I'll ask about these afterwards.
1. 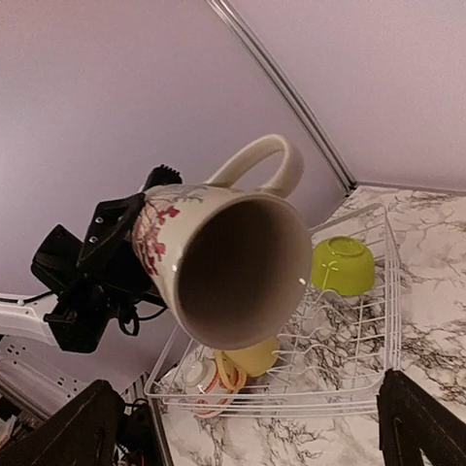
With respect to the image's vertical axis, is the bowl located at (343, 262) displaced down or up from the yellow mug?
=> up
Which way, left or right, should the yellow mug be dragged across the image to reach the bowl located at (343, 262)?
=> right
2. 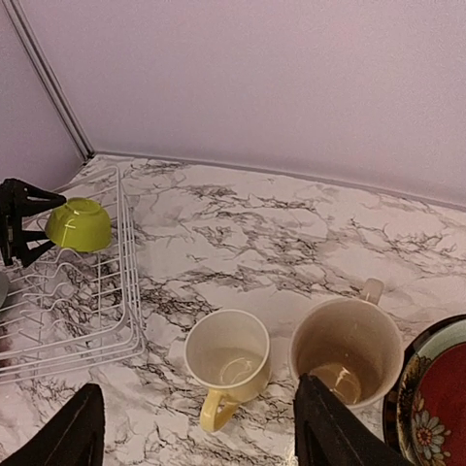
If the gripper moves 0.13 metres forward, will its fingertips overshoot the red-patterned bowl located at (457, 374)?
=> yes
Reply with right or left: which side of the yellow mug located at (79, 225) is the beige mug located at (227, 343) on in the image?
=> right
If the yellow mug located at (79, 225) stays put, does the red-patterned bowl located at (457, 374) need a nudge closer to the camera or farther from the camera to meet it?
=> farther
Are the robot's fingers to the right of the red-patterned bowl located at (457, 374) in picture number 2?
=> no
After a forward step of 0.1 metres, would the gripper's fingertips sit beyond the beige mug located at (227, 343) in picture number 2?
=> no
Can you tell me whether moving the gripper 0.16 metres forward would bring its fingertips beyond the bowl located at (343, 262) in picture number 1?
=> no
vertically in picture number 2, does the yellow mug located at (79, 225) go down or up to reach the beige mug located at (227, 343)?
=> down
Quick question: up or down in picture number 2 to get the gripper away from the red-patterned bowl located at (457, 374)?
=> up
